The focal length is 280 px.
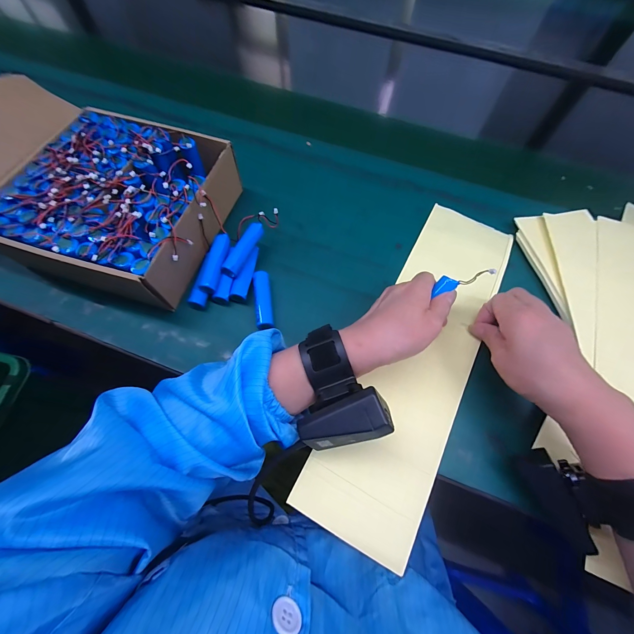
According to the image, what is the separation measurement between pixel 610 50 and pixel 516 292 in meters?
1.111

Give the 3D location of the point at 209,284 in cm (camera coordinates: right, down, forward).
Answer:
(-11.4, -3.5, 30.3)

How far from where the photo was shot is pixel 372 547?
0.797 ft

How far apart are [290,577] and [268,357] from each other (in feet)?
0.511

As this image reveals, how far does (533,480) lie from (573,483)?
0.035 meters

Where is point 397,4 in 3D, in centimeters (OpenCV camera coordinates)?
(36.5, -141.0, 128.6)

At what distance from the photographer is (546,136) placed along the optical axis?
3.370 feet

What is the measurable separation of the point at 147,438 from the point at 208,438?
43 millimetres

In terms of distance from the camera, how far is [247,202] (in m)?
0.382

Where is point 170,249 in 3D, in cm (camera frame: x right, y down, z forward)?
(-14.3, -6.6, 27.9)

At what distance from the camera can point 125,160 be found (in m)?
0.319

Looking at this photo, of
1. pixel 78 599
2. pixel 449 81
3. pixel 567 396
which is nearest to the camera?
pixel 78 599

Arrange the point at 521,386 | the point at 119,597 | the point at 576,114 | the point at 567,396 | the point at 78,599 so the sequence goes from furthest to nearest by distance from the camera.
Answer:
the point at 576,114 → the point at 521,386 → the point at 567,396 → the point at 119,597 → the point at 78,599

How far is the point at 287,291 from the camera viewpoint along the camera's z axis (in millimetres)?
335

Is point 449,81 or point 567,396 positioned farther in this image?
point 449,81

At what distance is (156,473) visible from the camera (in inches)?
7.36

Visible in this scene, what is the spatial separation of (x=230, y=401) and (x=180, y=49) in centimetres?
166.4

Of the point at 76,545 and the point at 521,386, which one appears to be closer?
the point at 76,545

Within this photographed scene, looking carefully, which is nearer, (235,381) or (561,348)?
(235,381)

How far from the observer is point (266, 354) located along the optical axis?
0.232 metres

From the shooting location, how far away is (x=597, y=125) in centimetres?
91.9

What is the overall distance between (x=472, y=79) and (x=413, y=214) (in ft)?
5.953

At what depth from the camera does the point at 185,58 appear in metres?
1.231
